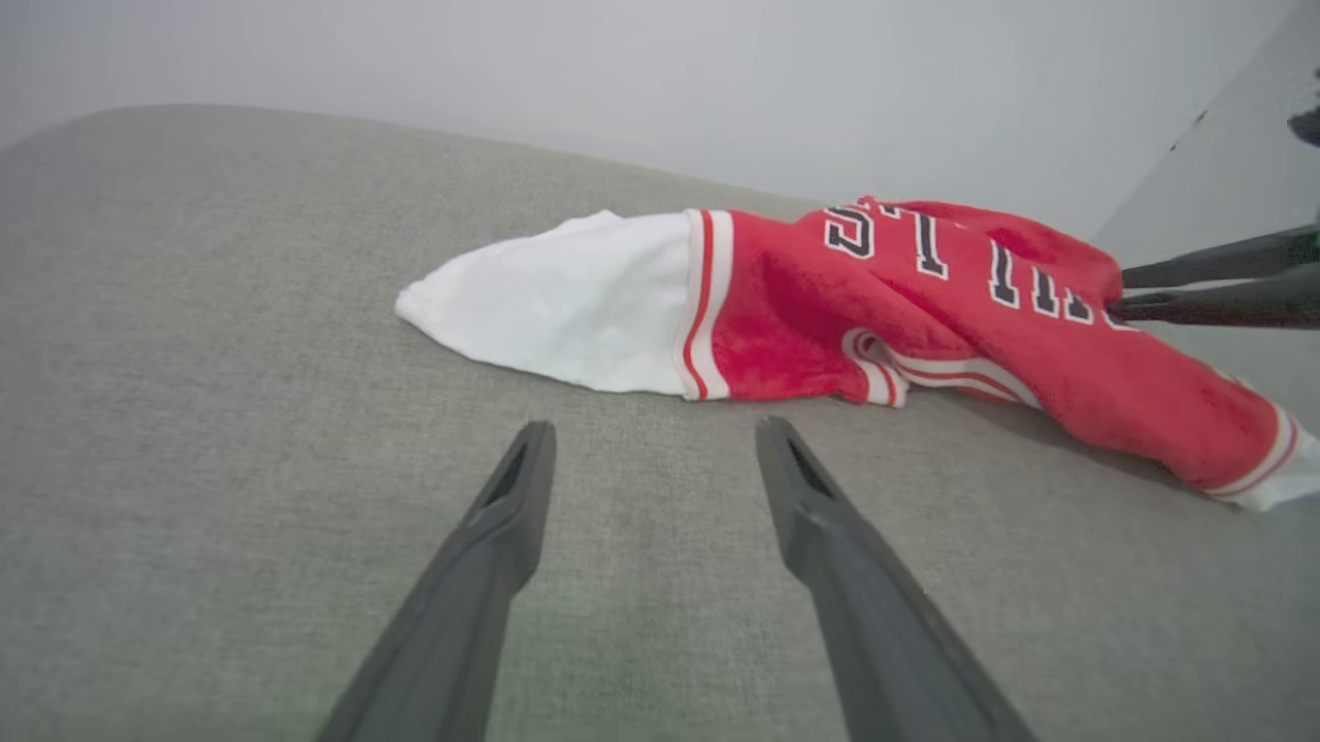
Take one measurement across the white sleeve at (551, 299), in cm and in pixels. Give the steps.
Real size ≈ 12.1 cm
Edges: (398, 295), (693, 304)
Size in pixels = √((693 − 398)² + (304 − 295)²) = 295 px
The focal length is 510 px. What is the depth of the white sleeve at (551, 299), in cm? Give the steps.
Distance = focal length × real size ÷ size in pixels = 510 × 12.1 ÷ 295 = 20.9 cm
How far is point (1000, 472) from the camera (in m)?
0.218
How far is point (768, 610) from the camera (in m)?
0.163
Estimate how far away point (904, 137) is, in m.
0.527
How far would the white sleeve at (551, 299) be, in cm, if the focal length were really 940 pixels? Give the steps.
Distance = focal length × real size ÷ size in pixels = 940 × 12.1 ÷ 295 = 38.6 cm
